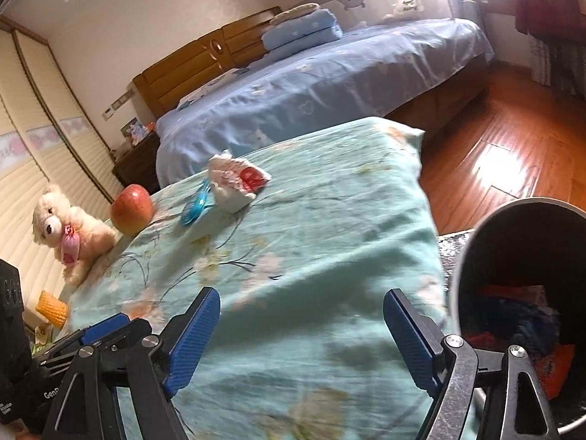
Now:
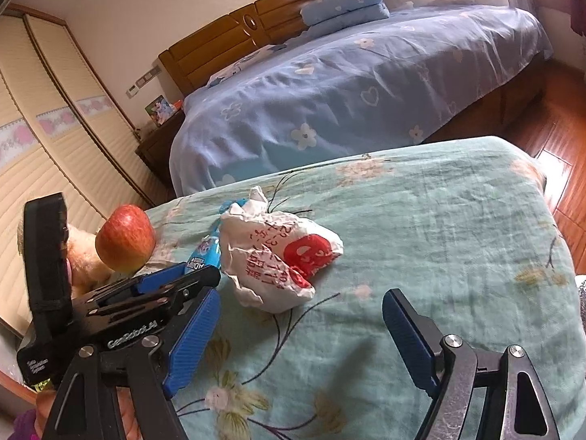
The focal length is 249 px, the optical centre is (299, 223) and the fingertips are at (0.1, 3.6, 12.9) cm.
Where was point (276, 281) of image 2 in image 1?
[235, 186]
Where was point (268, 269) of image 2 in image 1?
[231, 180]
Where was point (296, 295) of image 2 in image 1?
[244, 196]
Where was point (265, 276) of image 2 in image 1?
[229, 183]
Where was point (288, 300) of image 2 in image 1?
[240, 200]
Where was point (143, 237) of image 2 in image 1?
[147, 205]
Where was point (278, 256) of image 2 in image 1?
[236, 174]
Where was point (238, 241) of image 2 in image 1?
[218, 169]
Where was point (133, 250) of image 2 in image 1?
[140, 213]
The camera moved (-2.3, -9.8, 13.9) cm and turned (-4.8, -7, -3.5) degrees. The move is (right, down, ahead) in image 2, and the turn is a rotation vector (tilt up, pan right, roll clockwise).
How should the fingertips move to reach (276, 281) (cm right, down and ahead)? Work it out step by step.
Match in image 1: (235, 186)
Lens distortion: small
With the camera's turn undone = (235, 186) rotated by (4.8, 7, 3.5) degrees = (269, 163)
Shift in y = 163 - 281 = -118 px
Pixels from centre = 163 - 223 = -60 px
Depth = (focal length * move down - pixels from centre * move ahead) / shift = (249 * (-9.8) - (-60) * 13.9) / (-118) = (-2440.2 - (-834)) / (-118) = -1606.2 / (-118) = 13.6 cm
Right of the camera = (x - centre x) * depth / focal length = (276 - 299) * 13.6 / 249 = -1.3 cm
Down from the camera = (y - centre y) * depth / focal length = (281 - 223) * 13.6 / 249 = 3.2 cm
Offset = (right, down, depth) - fingertips = (-1.3, 3.2, 13.6) - (0.1, 3.6, 12.9) = (-1.4, -0.4, 0.7) cm
Between the fingers? maybe
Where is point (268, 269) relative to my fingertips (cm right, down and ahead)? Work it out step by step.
Match in image 1: (231, 180)
Lens distortion: small
With the camera's turn undone = (231, 180) rotated by (4.8, 7, 3.5) degrees = (265, 156)
Shift in y = 156 - 269 = -113 px
Pixels from centre = 156 - 223 = -67 px
Depth = (focal length * move down - pixels from centre * move ahead) / shift = (249 * (-9.8) - (-67) * 13.9) / (-113) = (-2440.2 - (-931.3)) / (-113) = -1508.9 / (-113) = 13.4 cm
Right of the camera = (x - centre x) * depth / focal length = (268 - 299) * 13.4 / 249 = -1.7 cm
Down from the camera = (y - centre y) * depth / focal length = (269 - 223) * 13.4 / 249 = 2.5 cm
Offset = (right, down, depth) - fingertips = (-1.7, 2.5, 13.4) - (0.1, 3.6, 12.9) = (-1.8, -1.1, 0.5) cm
Between the fingers? maybe
